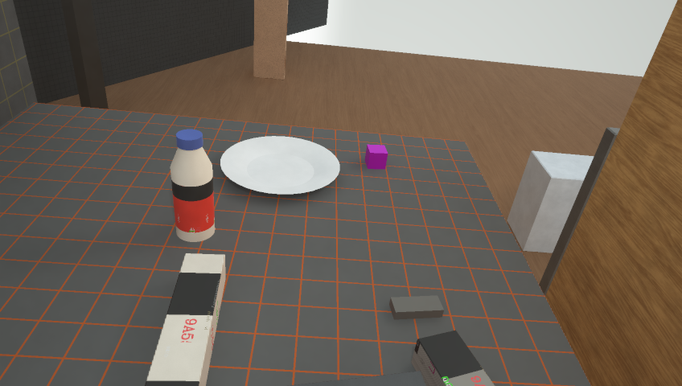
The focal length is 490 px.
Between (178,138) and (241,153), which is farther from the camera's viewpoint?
(241,153)

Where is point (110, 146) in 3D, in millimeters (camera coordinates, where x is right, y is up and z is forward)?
(-383, 77, 809)

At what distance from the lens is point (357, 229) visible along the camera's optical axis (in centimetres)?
68.4

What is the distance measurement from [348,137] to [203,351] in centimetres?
57.4

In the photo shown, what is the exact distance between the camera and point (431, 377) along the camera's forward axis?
460 millimetres

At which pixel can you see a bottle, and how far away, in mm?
(192, 188), 582 mm

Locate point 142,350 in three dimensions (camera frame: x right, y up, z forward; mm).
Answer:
(-195, -154, 477)

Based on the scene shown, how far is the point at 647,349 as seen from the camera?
0.85 m

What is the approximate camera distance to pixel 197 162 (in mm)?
573

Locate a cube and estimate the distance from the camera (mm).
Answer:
[375, 157], 826 mm

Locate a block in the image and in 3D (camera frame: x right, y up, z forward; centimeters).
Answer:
(416, 307), at (8.5, -13.0, 55.0)

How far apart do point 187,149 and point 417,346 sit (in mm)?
334

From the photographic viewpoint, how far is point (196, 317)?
0.47m

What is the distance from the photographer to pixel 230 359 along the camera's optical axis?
0.48m

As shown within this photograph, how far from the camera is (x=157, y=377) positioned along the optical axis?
0.41 m

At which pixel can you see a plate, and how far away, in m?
(280, 165), 0.807 m

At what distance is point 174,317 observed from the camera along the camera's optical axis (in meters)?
0.47

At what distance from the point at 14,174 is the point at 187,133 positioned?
33.2 centimetres

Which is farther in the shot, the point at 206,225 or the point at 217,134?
the point at 217,134

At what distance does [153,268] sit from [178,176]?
0.371ft

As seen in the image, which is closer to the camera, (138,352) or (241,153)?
(138,352)
